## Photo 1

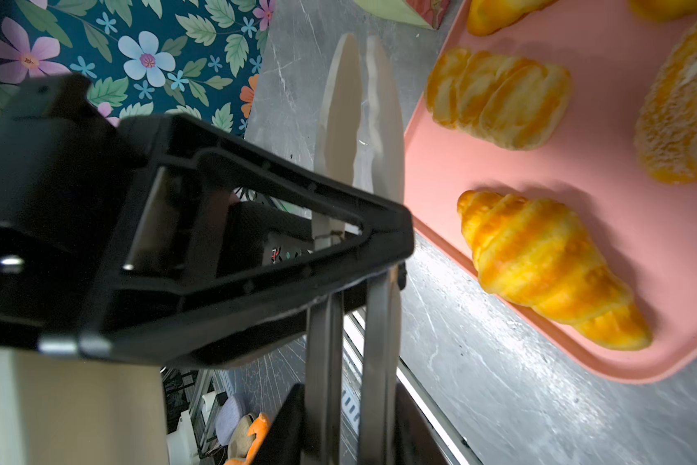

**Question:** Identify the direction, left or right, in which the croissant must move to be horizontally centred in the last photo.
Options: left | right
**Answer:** left

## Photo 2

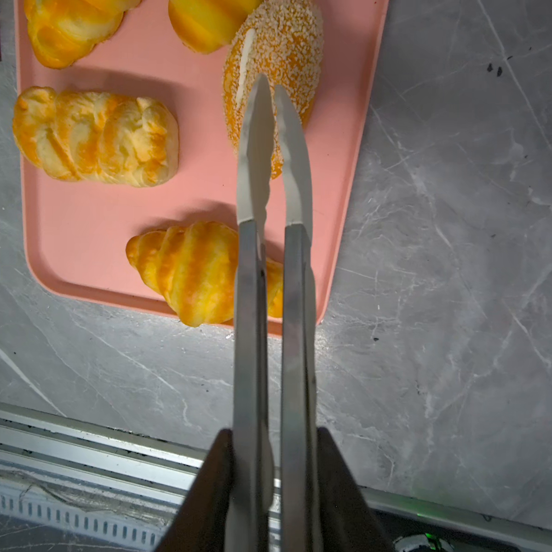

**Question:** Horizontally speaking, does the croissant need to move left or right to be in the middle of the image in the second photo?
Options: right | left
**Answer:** right

